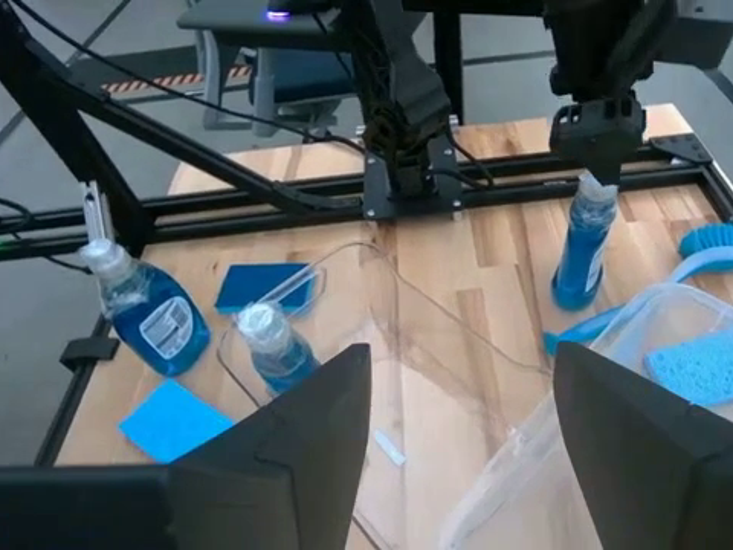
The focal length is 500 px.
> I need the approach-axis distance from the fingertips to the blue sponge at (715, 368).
29.7 cm.
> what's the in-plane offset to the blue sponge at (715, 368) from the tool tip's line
Right 25.8 cm, down 17.9 cm.
